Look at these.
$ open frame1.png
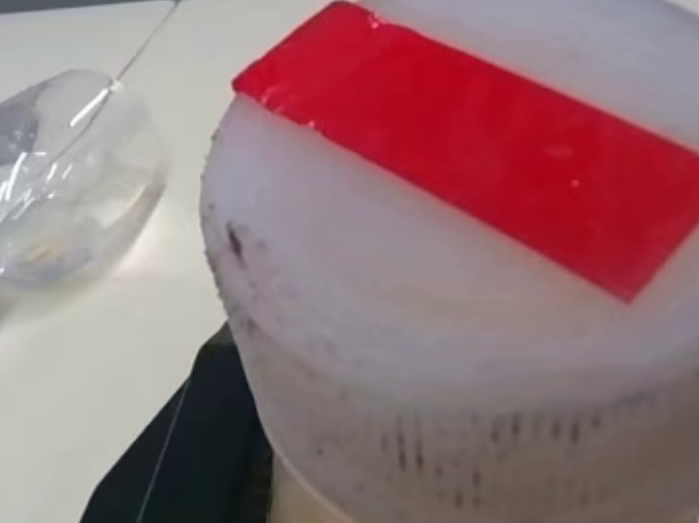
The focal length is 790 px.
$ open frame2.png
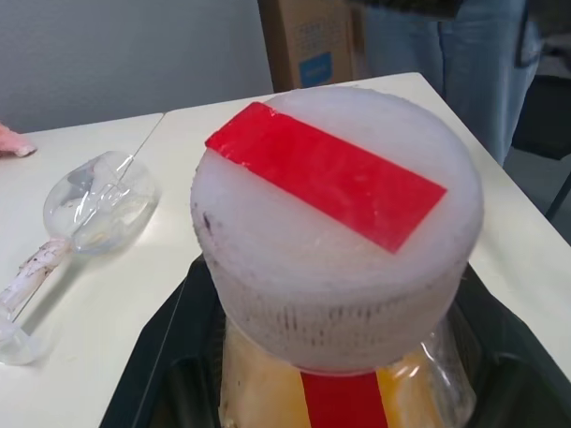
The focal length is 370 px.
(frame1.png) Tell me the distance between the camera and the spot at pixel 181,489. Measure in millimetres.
I'd estimate 64 mm.
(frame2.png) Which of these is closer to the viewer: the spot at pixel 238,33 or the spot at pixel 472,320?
The spot at pixel 472,320 is closest.
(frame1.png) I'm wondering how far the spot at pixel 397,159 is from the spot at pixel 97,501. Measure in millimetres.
Around 37 mm, point to point.
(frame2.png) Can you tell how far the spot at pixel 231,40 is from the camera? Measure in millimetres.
About 905 mm from the camera.
